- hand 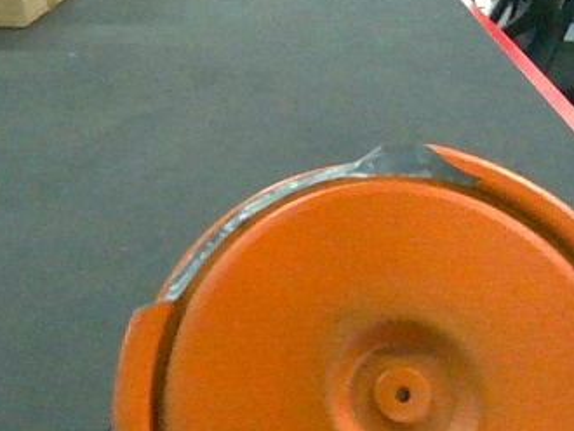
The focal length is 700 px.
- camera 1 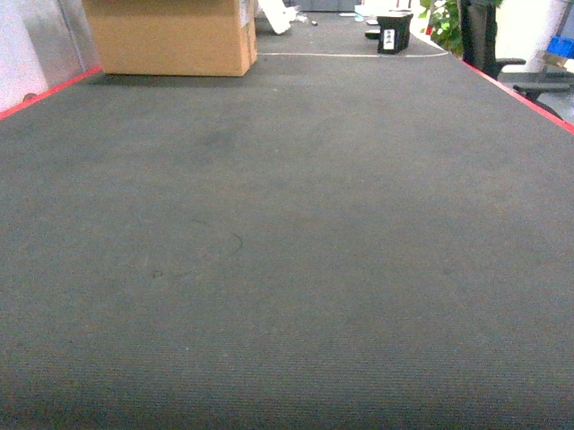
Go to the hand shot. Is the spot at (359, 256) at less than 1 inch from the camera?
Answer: no
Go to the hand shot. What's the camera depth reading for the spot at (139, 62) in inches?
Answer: 39.7 inches
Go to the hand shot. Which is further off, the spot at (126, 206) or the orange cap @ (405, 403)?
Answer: the spot at (126, 206)
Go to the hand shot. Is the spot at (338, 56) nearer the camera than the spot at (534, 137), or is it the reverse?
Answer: the spot at (534, 137)
